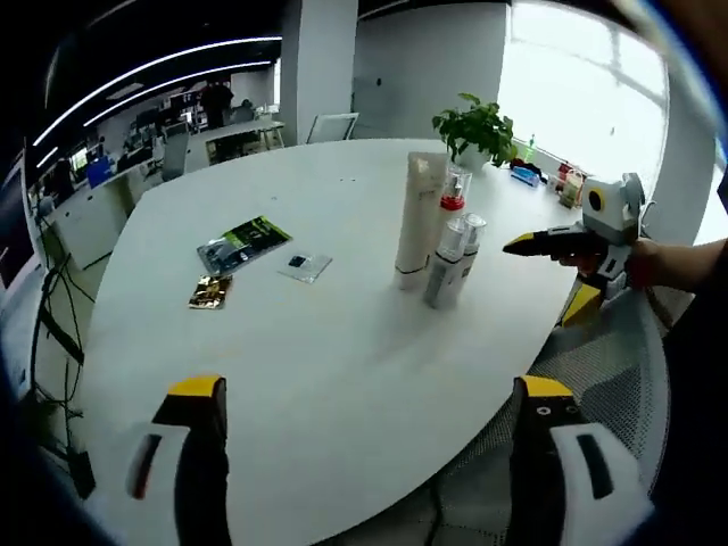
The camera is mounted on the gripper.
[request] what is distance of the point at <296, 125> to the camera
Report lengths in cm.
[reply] 235.1
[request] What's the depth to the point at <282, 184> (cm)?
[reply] 60.8
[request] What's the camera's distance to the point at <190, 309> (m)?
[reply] 0.272
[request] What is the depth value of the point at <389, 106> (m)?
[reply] 2.741
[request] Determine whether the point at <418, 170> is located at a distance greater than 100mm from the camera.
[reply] Yes
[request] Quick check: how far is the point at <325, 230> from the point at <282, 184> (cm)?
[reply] 28.4
